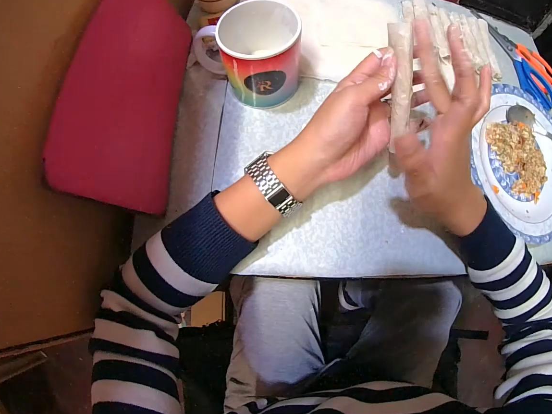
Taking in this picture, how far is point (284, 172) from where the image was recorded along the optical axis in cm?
22.9

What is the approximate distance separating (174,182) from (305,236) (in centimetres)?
14.8

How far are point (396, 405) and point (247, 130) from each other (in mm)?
324

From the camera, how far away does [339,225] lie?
29.4 cm

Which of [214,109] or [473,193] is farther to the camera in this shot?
[214,109]

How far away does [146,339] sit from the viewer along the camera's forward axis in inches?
8.12

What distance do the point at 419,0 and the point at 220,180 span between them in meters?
0.376

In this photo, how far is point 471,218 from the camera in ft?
0.721

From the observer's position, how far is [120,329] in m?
0.205

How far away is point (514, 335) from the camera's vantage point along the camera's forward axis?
0.779 ft

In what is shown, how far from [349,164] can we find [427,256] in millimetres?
141

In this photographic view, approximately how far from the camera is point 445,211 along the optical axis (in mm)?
213

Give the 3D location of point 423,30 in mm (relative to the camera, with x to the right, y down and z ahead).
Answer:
(99, -121, 157)

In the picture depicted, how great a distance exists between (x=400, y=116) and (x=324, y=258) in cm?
15.3

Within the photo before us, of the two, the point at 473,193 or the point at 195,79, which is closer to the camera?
the point at 473,193

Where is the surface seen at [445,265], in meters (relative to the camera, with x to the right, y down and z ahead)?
(0.181, 0.067, 0.278)

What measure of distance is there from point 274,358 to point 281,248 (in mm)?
187

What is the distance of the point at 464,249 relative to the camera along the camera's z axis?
0.267 m

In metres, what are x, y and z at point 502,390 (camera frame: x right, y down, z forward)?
(0.222, 0.197, 0.191)

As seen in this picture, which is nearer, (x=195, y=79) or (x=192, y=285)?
(x=192, y=285)

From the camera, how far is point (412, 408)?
0.700 feet
